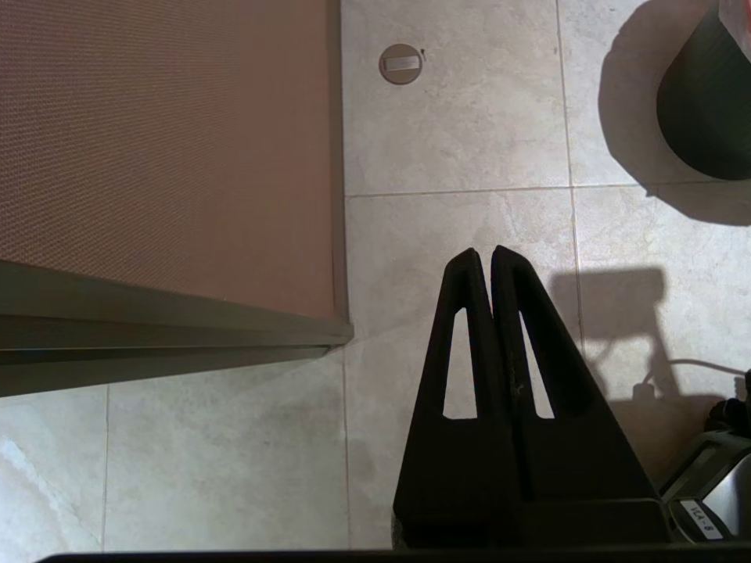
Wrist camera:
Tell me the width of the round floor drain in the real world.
Just about 59 mm.
